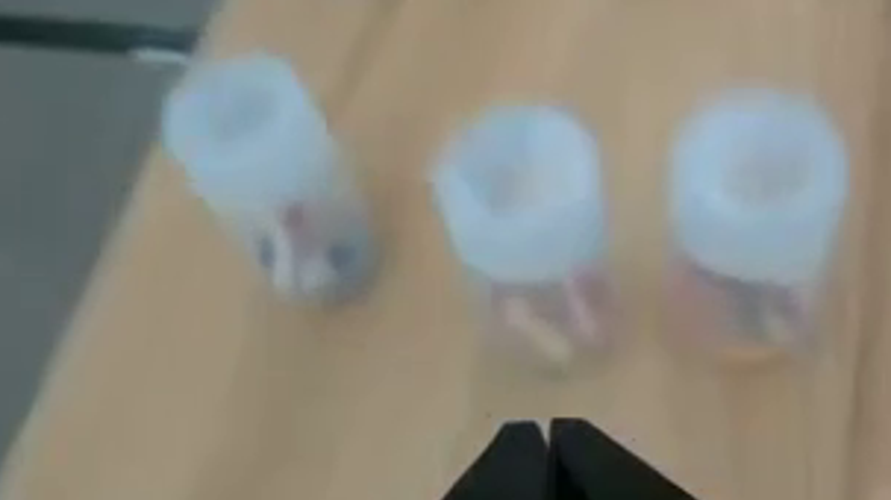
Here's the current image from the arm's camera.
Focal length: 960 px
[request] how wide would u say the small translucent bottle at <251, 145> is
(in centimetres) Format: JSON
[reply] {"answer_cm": 3.0}
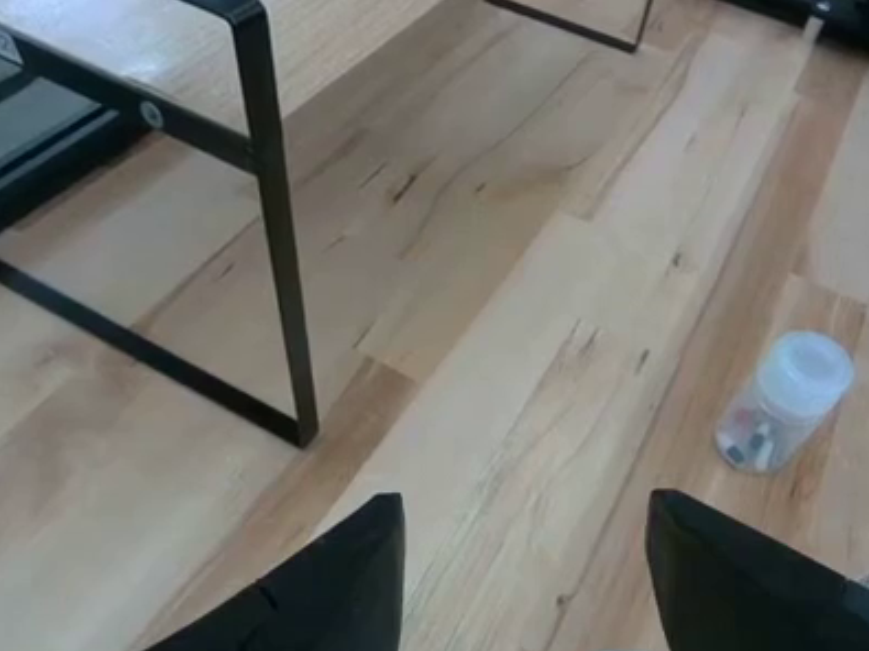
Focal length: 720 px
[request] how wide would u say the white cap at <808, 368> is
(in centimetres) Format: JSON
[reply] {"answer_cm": 3.7}
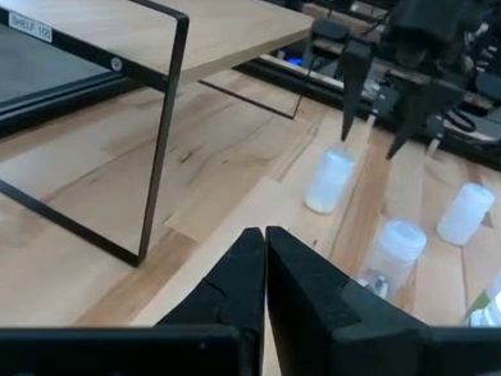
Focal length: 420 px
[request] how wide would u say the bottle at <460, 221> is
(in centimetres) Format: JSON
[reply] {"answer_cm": 3.5}
